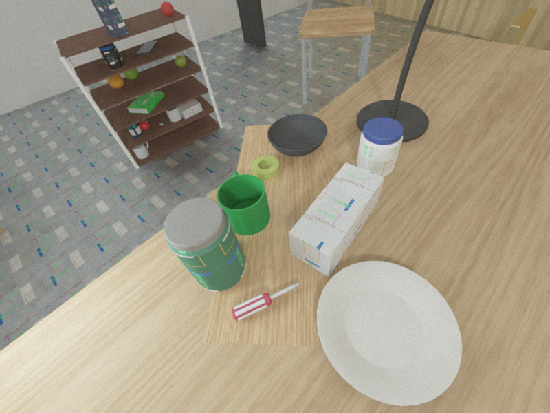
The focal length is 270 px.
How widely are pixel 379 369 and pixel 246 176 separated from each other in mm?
364

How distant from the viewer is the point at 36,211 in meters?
1.58

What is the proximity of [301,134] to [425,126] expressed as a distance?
0.29 meters

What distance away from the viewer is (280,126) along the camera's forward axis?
2.197 feet

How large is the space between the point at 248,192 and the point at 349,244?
219 millimetres

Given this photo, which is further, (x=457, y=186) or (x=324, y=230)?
(x=457, y=186)

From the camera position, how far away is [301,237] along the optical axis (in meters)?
0.42

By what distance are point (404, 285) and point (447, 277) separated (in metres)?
0.07

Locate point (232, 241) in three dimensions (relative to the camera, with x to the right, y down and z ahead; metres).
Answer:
(-0.062, 0.051, 0.391)

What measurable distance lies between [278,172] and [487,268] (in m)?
0.41

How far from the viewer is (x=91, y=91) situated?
5.171ft

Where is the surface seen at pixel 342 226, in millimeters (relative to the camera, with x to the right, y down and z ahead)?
(104, 30, 421)

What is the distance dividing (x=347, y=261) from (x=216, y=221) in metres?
0.24

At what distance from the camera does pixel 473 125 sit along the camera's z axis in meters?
0.64

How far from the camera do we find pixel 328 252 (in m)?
0.40

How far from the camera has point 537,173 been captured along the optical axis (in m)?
0.53

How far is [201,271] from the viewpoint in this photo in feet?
1.27

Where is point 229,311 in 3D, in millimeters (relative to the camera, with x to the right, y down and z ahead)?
(-72, 166, 430)

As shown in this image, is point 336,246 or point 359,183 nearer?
point 336,246

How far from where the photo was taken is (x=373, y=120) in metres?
0.53
